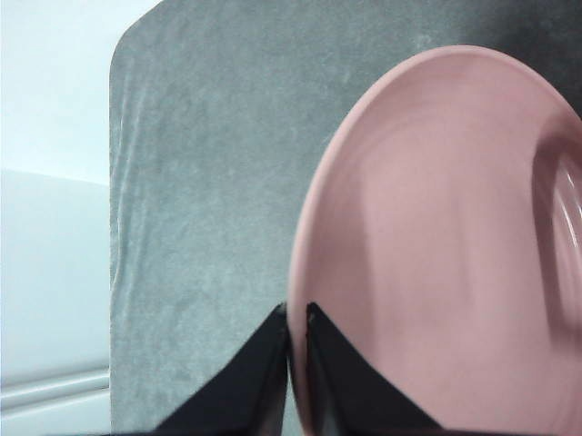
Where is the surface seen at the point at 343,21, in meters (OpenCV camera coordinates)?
(0.039, -0.172, 0.362)

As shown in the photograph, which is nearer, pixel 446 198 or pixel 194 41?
pixel 446 198

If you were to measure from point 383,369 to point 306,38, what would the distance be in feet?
1.09

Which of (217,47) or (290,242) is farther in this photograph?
(217,47)

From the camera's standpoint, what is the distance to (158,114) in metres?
0.54

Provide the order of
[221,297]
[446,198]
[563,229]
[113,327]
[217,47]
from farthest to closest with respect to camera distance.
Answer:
[113,327] → [217,47] → [221,297] → [563,229] → [446,198]

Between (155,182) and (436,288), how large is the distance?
44.9 cm

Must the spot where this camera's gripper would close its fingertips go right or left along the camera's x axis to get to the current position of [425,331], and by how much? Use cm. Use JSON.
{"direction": "right", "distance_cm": 4.4}

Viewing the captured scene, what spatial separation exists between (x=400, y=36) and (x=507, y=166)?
194mm

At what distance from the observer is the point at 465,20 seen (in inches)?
11.53

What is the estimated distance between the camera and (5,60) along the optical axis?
0.59 meters

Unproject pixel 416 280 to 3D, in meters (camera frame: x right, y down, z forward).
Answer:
(0.042, 0.022, 0.146)

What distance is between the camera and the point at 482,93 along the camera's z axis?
6.02 inches

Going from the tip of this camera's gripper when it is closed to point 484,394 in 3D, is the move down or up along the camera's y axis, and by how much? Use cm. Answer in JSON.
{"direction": "down", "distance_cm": 3.6}

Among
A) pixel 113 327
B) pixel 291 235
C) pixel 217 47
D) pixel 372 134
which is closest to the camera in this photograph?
pixel 372 134

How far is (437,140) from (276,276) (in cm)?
25.5

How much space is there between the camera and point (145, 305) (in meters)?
0.51

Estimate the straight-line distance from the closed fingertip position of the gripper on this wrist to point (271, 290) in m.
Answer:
0.27

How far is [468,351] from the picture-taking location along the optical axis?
154mm

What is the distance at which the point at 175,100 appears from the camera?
1.685ft

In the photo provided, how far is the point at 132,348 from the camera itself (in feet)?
1.71

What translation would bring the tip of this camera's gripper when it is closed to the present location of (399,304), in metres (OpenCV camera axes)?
(0.034, 0.000, 0.019)

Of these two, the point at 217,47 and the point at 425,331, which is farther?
the point at 217,47

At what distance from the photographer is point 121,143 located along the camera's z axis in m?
0.59

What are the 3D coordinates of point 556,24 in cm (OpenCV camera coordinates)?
(16.0, -12.1, 25.5)

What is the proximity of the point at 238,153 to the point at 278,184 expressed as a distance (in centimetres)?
6.9
